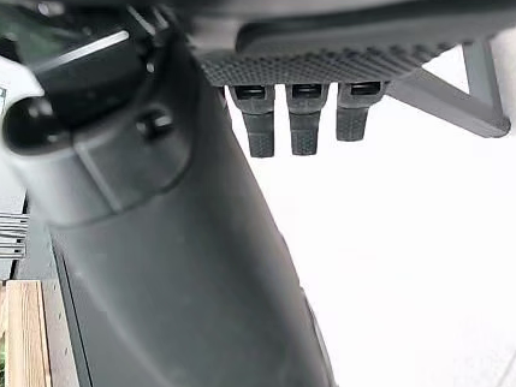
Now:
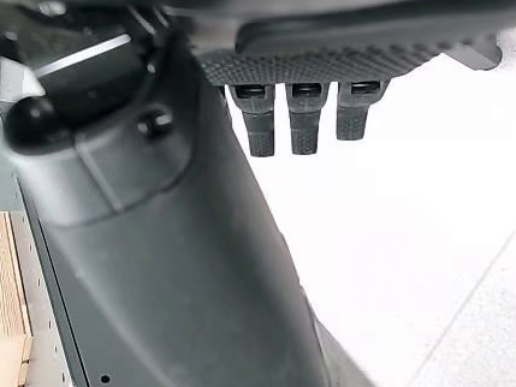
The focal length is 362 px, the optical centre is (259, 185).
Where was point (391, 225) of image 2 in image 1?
[418, 291]
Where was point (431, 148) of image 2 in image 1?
[451, 212]
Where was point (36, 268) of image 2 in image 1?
[64, 336]
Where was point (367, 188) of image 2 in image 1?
[390, 252]
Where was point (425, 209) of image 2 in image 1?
[451, 274]
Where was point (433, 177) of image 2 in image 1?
[456, 241]
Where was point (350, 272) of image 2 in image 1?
[379, 342]
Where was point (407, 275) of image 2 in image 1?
[439, 345]
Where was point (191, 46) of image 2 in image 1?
on the gripper
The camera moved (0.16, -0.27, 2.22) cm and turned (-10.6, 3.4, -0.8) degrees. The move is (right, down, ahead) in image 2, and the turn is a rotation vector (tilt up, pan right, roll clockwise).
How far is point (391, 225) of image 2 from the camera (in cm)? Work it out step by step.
Match in image 1: (418, 291)
Lens distortion: small
With the camera's turn undone = (418, 291) rotated by (10.6, -3.4, 0.8) degrees = (387, 222)
Shift in x = 387 − 391 = -4 px, too small to triangulate
Depth ≈ 53.1 cm
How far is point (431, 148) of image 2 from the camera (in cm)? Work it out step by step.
Match in image 1: (451, 212)
Lens distortion: small
With the camera's turn undone = (451, 212) rotated by (10.6, -3.4, 0.8) degrees = (425, 147)
Shift in x = 425 − 431 = -6 px, too small to triangulate
Depth ≈ 49.2 cm
